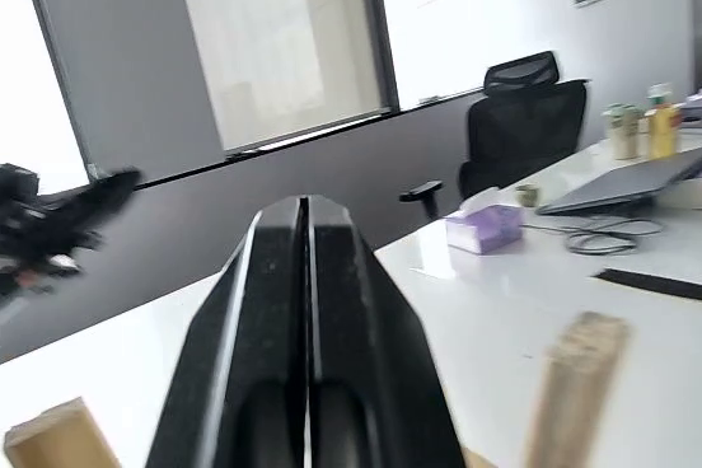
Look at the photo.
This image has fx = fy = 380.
The purple tissue box @ (482, 232): which way does the bottle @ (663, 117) have to move to get there, right or left?
Answer:
Left.
To get to the black strip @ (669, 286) in this view, which way must the purple tissue box @ (482, 232) slide, left or right?
Answer:
Right.
With fingers that open to 0.044 m, is the purple tissue box @ (482, 232) narrow enough for the gripper to close around it? Reply YES or NO.
Answer:
NO.
Would you say the bottle is farther from the viewer than the black strip, or closer to the viewer?
Answer:
Farther.
